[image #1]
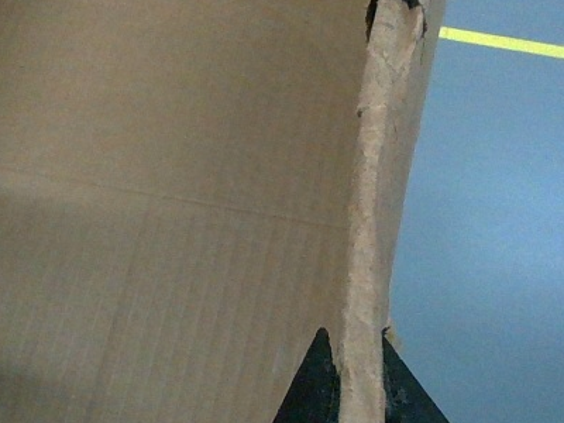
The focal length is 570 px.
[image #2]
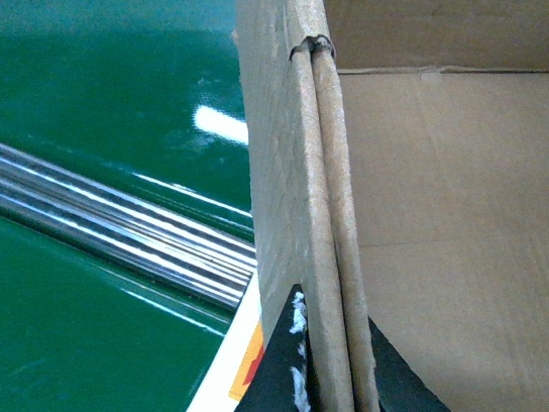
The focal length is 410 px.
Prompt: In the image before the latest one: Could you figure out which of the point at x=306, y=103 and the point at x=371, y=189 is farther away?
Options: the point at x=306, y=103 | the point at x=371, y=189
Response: the point at x=306, y=103

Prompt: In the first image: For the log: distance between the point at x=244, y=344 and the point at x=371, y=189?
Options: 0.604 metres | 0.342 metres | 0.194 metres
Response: 0.194 metres

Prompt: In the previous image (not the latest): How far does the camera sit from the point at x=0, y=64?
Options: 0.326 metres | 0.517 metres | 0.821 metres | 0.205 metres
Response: 0.326 metres

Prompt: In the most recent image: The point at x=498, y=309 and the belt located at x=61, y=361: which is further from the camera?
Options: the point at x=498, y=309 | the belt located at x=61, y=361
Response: the belt located at x=61, y=361

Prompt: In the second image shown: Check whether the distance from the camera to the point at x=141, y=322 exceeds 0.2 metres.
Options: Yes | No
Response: Yes

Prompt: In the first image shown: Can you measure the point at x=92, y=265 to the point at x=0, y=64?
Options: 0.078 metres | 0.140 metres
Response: 0.140 metres

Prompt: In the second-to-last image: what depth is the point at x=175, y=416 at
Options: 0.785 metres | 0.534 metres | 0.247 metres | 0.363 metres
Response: 0.247 metres

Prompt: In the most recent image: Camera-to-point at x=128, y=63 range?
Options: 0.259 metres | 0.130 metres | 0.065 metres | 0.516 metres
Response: 0.516 metres

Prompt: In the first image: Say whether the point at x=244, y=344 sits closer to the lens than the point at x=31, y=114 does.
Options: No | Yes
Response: Yes

